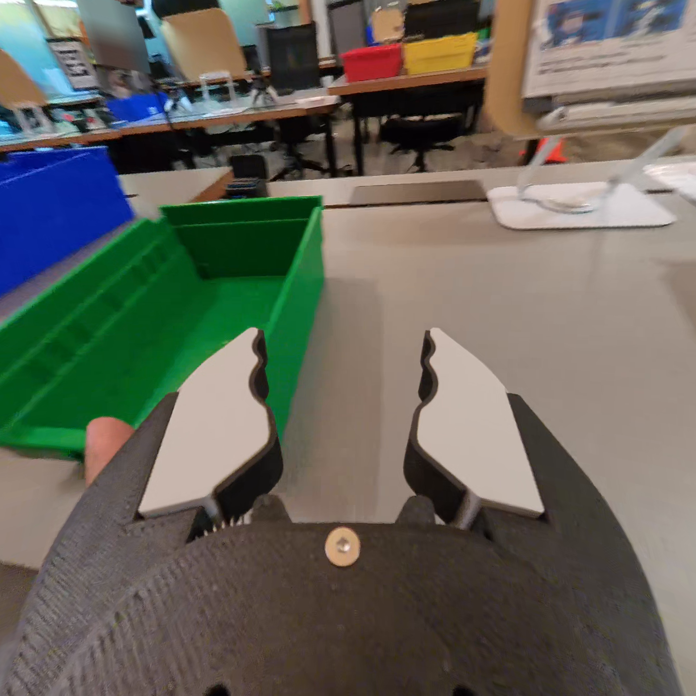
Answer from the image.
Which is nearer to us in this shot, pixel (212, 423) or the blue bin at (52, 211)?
I'd say pixel (212, 423).
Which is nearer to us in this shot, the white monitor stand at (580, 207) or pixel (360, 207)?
I'd say the white monitor stand at (580, 207).
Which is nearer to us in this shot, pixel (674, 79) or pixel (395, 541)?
I'd say pixel (395, 541).
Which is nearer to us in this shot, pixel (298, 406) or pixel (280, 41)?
I'd say pixel (298, 406).
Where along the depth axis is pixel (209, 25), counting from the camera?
About 136.4 cm.
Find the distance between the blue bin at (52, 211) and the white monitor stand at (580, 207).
Just about 77.1 cm.
